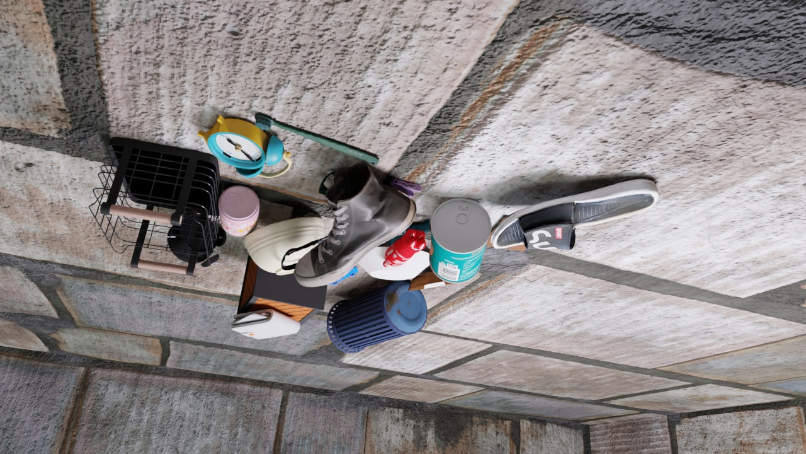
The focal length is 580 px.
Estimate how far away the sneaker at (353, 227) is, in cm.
92.2
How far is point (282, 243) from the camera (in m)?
1.020
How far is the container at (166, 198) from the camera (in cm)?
94.5
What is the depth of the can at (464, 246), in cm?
100.8
